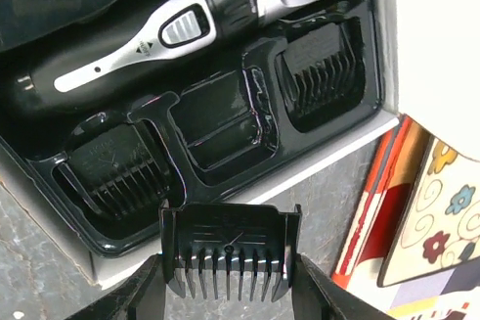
range to the black comb guard at pixel [240, 245] (centimeters) = 13
the black comb guard at pixel [240, 245] width, estimated (centimeters) = 5
spatial distance the black comb guard at pixel [240, 245] to the lid at pixel [473, 37] (centimeters) = 19
